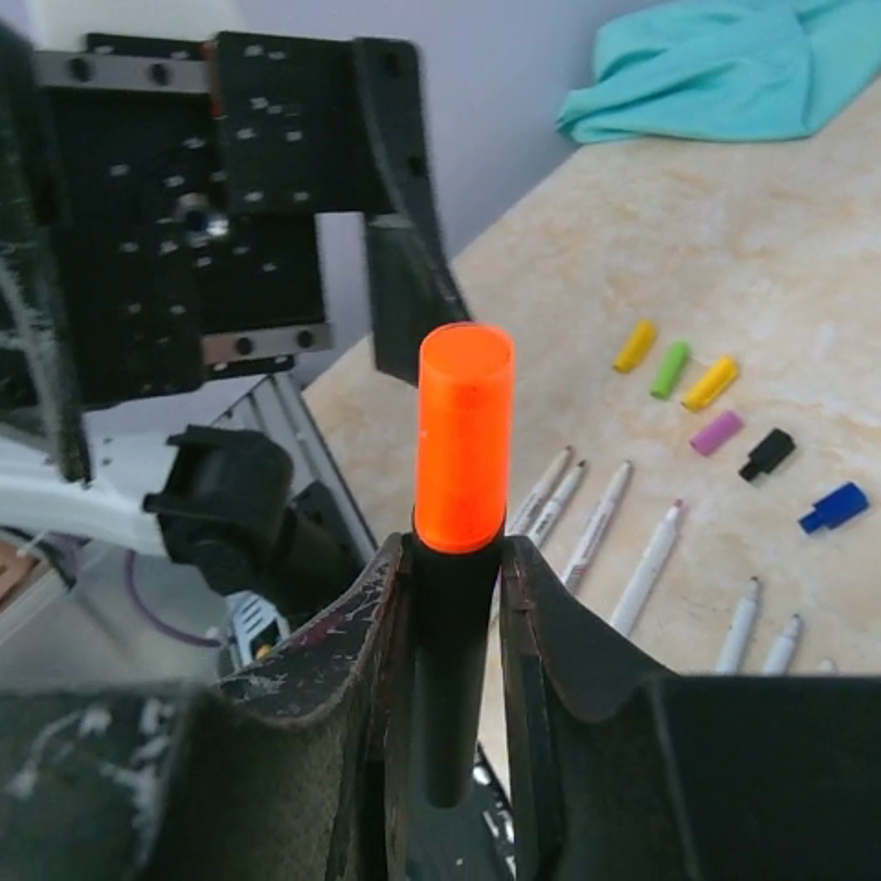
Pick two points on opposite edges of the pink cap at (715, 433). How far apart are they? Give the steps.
Actual size: about 3.2 cm
Edge pixels: (695, 450), (736, 416)
Size in pixels = sqrt((736 - 695)^2 + (450 - 416)^2) = 53 px
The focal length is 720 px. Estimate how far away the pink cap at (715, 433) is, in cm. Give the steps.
Distance from the camera = focal length * actual size / size in pixels = 720 * 3.2 / 53 = 43.5 cm
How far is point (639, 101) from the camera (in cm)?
66.1
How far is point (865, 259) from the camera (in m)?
0.451
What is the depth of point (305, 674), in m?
0.075
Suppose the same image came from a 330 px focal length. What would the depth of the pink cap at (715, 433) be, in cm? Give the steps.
Distance from the camera = focal length * actual size / size in pixels = 330 * 3.2 / 53 = 19.9 cm
